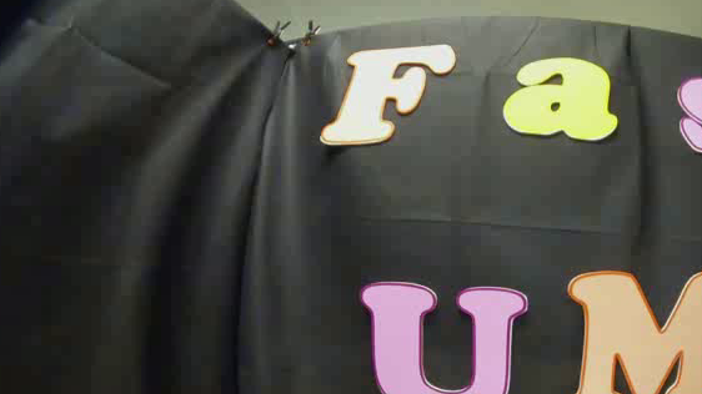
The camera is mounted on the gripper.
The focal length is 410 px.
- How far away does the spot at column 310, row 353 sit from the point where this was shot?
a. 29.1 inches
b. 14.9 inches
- a
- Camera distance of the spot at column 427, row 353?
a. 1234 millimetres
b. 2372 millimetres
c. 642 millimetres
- c
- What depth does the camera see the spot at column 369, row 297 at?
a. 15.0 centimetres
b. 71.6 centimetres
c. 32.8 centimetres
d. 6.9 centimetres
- b
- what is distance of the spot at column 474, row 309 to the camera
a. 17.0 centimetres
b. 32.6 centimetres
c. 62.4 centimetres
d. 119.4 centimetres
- c
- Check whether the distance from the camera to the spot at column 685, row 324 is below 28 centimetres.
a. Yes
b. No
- b
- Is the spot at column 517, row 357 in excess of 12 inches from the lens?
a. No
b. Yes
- b
